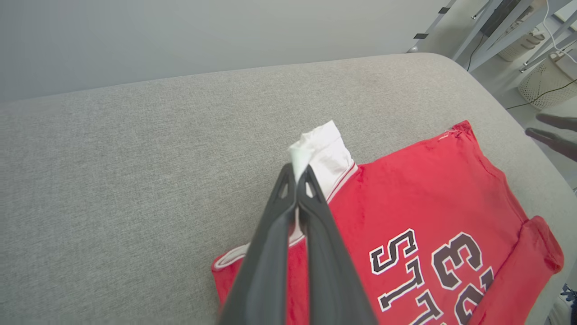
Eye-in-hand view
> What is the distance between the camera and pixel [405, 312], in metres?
Somewhere near 0.205 metres.
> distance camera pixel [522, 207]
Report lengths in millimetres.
About 331 millimetres.
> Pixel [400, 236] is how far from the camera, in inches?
9.4 inches from the camera.
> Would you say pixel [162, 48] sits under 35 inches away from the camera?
Yes.
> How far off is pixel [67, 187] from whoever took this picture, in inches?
Pixel [67, 187] sits about 7.3 inches away.
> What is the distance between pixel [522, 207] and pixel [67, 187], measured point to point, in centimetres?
59.0 centimetres
